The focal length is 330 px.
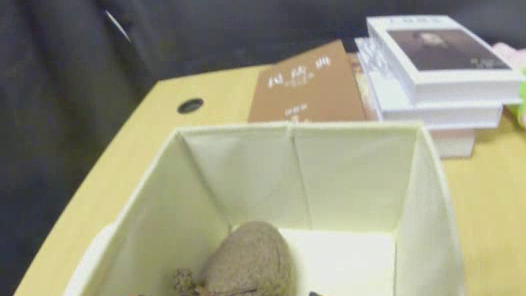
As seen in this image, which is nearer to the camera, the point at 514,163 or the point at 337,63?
the point at 514,163

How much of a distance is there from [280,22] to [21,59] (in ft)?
2.023

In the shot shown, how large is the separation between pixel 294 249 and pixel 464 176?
24.7 centimetres

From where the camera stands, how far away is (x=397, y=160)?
234 mm

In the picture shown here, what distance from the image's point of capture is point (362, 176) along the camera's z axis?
25.3 centimetres

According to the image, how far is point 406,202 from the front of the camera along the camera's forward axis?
0.259 meters

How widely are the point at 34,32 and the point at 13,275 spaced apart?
2.057 ft

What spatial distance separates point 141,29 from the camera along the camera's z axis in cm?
81.8

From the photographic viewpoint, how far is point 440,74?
1.152ft

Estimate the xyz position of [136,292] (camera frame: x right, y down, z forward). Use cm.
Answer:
(-8.9, 11.7, 19.9)

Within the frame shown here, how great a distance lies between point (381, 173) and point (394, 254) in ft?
0.340

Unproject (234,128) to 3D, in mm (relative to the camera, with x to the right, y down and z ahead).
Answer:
(-21, -17, 248)

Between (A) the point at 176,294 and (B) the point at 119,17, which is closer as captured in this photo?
(A) the point at 176,294

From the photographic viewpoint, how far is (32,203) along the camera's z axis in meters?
0.567

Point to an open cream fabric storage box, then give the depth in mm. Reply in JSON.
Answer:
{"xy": [424, 205], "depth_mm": 201}

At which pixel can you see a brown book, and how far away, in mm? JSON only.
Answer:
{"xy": [308, 87], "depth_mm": 477}

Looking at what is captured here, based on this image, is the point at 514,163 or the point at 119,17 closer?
the point at 514,163

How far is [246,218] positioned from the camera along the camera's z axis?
1.081 ft

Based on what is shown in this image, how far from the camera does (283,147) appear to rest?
24.9cm
